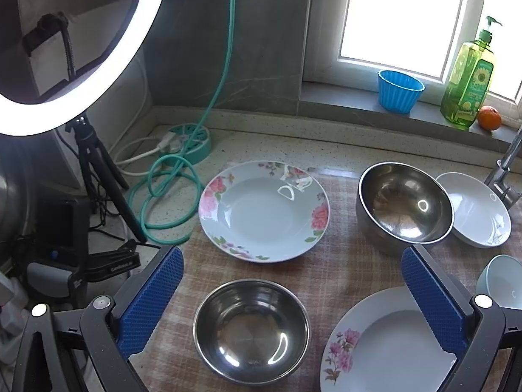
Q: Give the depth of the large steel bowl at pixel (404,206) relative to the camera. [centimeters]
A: 35.9 cm
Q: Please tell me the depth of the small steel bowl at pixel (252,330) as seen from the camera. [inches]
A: 9.4 in
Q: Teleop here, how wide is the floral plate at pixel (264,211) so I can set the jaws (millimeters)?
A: 178 mm
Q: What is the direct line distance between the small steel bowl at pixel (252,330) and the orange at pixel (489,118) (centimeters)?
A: 69.1 cm
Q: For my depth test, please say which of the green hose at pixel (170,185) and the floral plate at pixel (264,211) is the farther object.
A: The green hose
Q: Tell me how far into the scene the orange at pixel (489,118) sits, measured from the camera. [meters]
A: 0.526 m
